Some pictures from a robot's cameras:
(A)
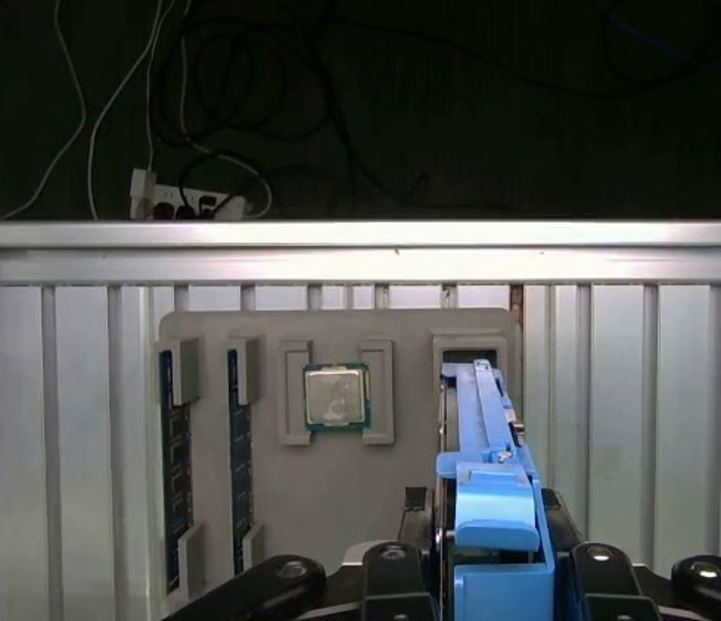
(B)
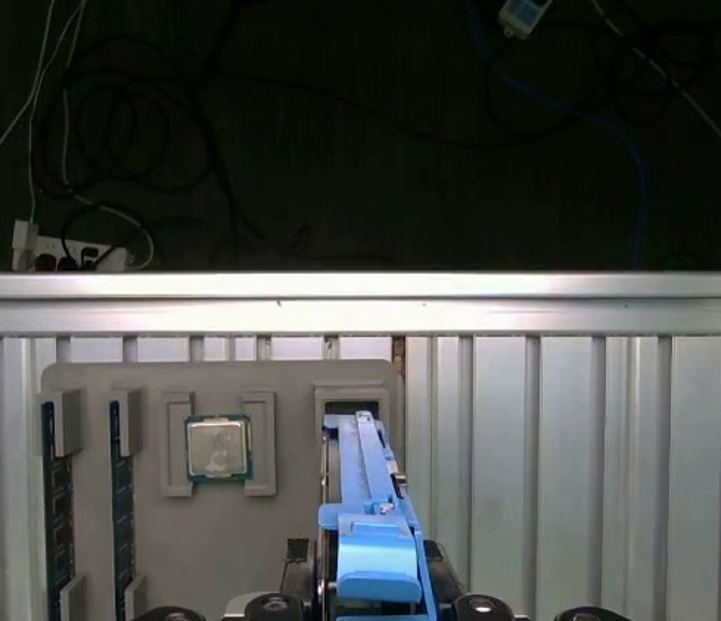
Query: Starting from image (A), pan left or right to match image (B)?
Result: right
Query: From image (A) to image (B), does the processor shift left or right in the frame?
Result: left
